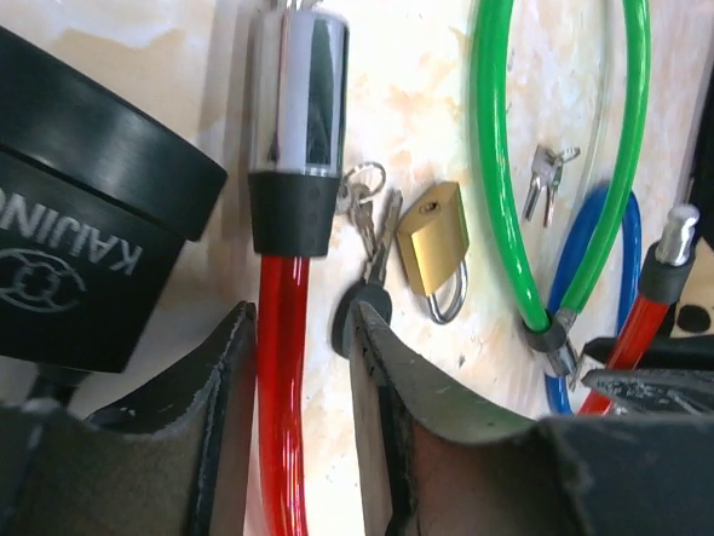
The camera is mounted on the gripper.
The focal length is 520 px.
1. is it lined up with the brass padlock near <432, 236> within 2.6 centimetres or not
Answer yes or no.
no
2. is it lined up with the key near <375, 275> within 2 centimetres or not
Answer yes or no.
no
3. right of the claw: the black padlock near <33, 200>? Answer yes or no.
no
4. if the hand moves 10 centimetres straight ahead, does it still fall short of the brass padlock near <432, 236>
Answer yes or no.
no
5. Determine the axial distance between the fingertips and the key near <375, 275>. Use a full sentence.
For the fingertips to be even with the key near <375, 275>, the arm must advance 36 millimetres.
